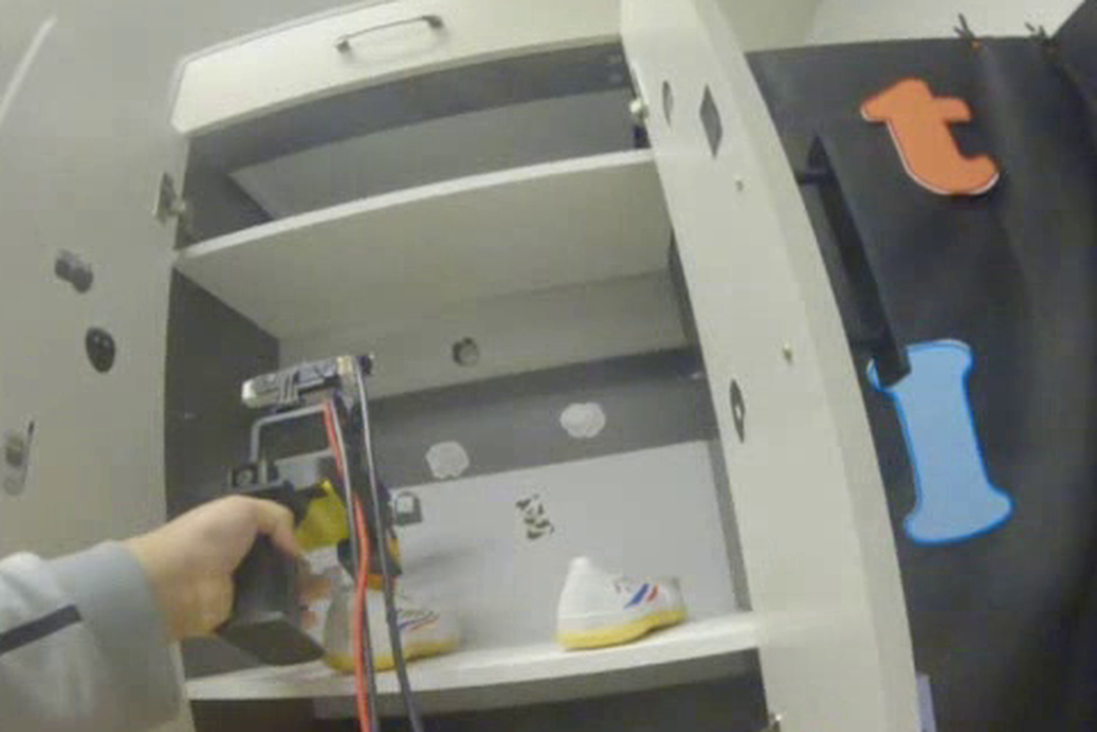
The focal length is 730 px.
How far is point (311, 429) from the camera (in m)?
0.519
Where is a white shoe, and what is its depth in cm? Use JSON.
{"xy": [612, 610], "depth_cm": 52.9}
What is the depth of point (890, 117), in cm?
102.3
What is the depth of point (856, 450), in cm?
26.4
